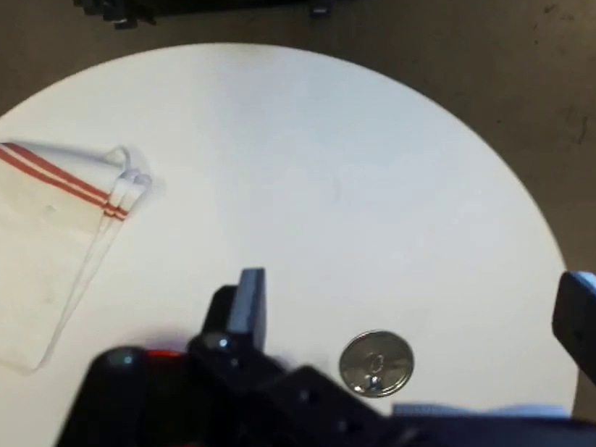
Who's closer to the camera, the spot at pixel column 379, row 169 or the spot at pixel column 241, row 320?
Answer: the spot at pixel column 241, row 320
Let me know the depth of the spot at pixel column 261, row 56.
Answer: around 58.5 centimeters
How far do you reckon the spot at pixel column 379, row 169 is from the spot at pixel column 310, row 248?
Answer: around 12.4 centimeters
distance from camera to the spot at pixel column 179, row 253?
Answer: around 64.0 centimeters
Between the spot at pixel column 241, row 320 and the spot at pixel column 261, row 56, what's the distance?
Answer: around 50.3 centimeters
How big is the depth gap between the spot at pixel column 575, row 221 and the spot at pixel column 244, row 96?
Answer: around 74.1 centimeters
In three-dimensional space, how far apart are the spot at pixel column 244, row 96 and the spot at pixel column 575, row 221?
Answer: around 107.4 centimeters
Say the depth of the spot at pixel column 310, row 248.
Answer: around 64.0 centimeters
